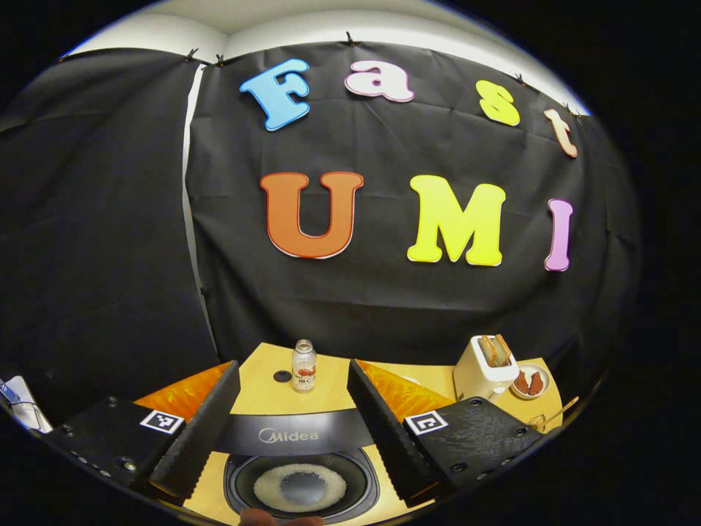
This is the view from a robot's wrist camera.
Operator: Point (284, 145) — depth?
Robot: 63.3 centimetres
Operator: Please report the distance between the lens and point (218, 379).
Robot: 9.9 centimetres
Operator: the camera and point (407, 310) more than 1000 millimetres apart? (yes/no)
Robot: No
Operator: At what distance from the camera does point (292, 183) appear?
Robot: 65.9 centimetres
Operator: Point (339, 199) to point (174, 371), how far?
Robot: 93.8 centimetres
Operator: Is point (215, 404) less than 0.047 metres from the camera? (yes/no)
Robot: No
